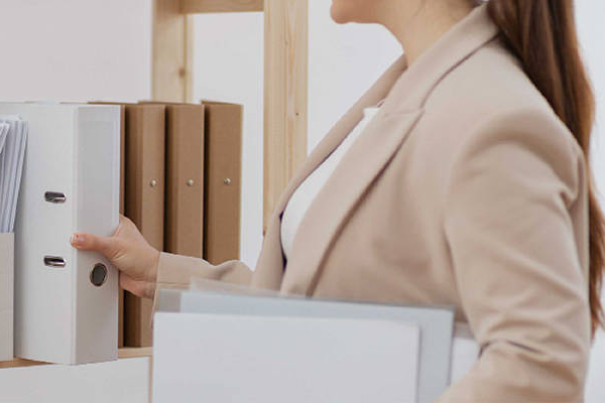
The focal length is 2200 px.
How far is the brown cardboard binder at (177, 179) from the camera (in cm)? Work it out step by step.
Edges: (173, 102), (173, 253)
Physical size ≈ 18.8 cm
Size in the image = 253 - 102 = 151 px
Distance from the camera = focal length · physical size / size in the image = 2200 · 18.8 / 151 = 273.9 cm
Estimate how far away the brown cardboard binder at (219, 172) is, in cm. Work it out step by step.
Edges: (221, 102), (221, 263)
Physical size ≈ 20.3 cm
Size in the image = 263 - 102 = 161 px
Distance from the camera = focal length · physical size / size in the image = 2200 · 20.3 / 161 = 277.4 cm
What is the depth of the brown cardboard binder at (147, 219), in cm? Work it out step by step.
Edges: (142, 104), (142, 347)
Physical size ≈ 29.9 cm
Size in the image = 347 - 104 = 243 px
Distance from the camera = focal length · physical size / size in the image = 2200 · 29.9 / 243 = 270.7 cm
